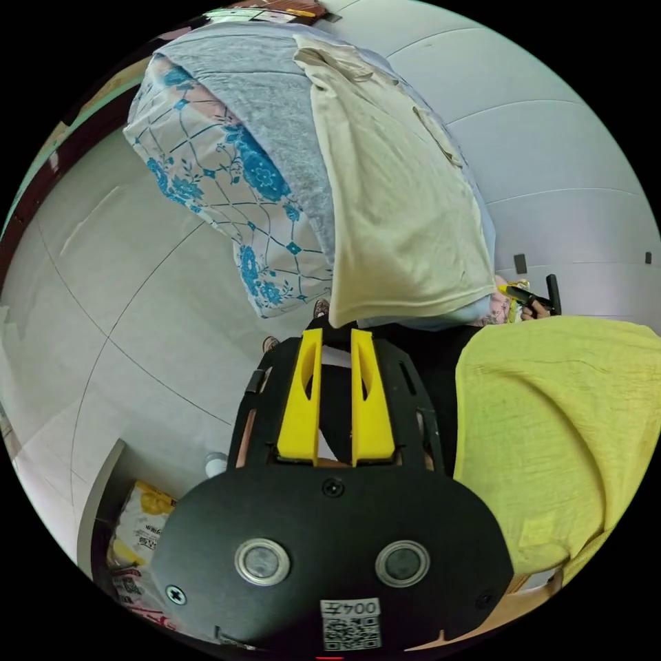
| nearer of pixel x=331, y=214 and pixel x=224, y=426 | Pixel x=331, y=214 |
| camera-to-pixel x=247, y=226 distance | 22.6 cm |
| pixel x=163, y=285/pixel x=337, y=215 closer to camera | Pixel x=337, y=215 |
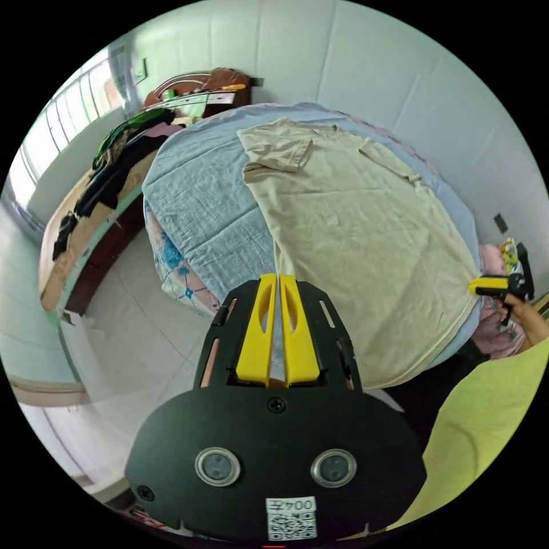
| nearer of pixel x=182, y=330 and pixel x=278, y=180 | Pixel x=278, y=180 |
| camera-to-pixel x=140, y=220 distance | 129.5 cm |
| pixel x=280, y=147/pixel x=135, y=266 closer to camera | Pixel x=280, y=147 |
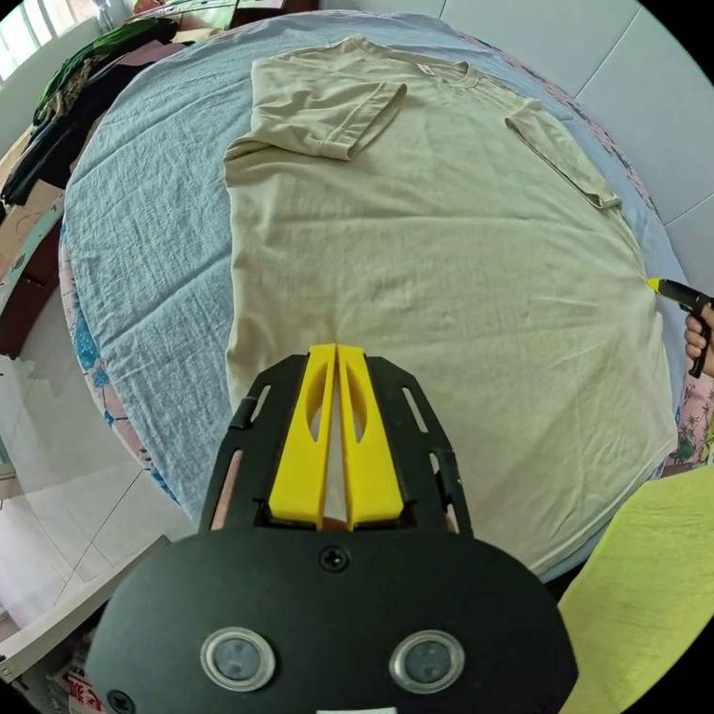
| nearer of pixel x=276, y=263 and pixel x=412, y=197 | Pixel x=276, y=263 |
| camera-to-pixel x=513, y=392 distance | 23.0 cm |
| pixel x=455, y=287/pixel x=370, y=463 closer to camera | Pixel x=370, y=463 |
